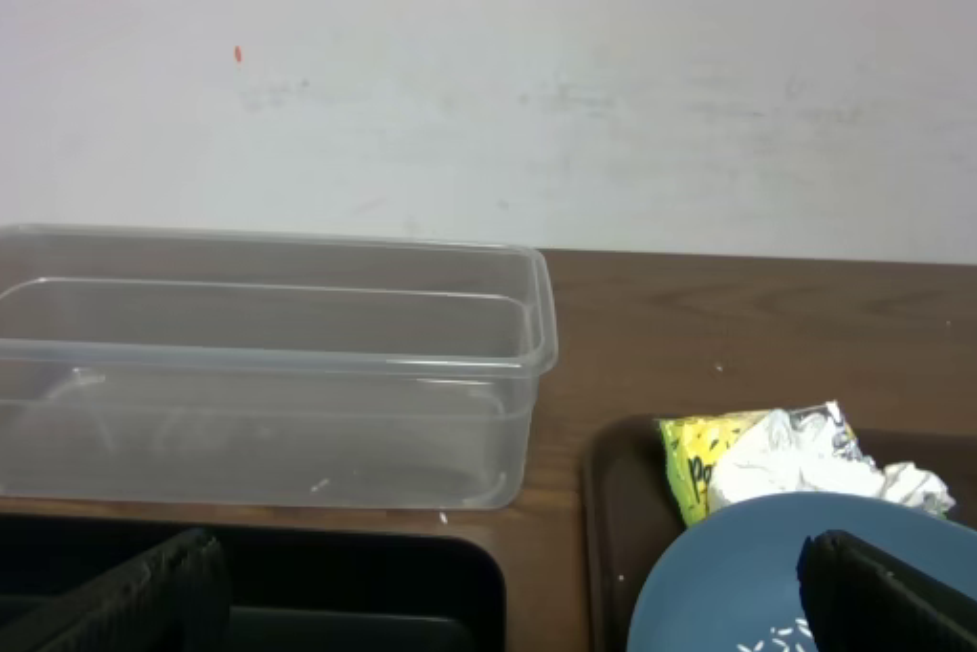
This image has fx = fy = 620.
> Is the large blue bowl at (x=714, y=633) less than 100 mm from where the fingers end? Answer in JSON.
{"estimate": false}
